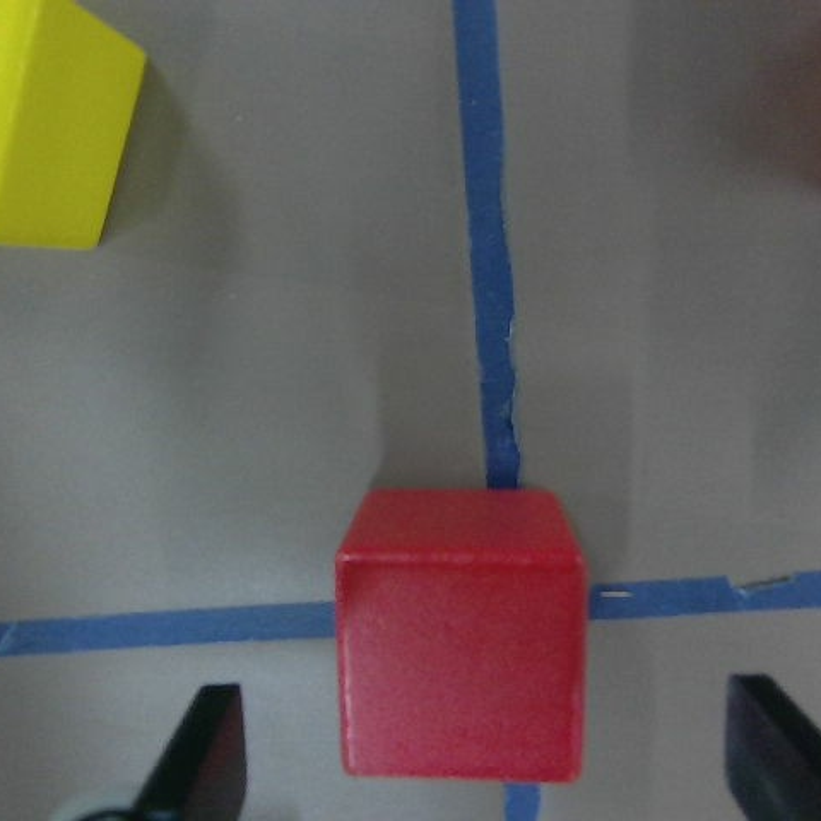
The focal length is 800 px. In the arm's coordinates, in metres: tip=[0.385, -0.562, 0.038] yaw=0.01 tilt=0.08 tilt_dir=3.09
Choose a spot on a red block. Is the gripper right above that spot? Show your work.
Red block: pixel (460, 582)
Going straight down, the gripper lands at: (479, 696)
Offset right in the picture: about -0.003 m
Offset up in the picture: about 0.024 m
Picture right, in the arm's axes = (cos(yaw), sin(yaw)) = (cos(0.01), sin(0.01)) = (1.000, 0.010)
Picture up, in the arm's axes = (-sin(yaw), cos(yaw)) = (-0.010, 1.000)
Move = offset right * picture right + offset up * picture up = -0.003 * (1.000, 0.010) + 0.024 * (-0.010, 1.000) = (-0.003, 0.024) m
Goal = tip + move = (0.385, -0.562) + (-0.003, 0.024) = (0.382, -0.538) m
Distance to move = sqrt((-0.003)^2 + 0.024^2) = 0.024 m
Lined up (within 0.02 m)? 0.024 >= 0.02, so no
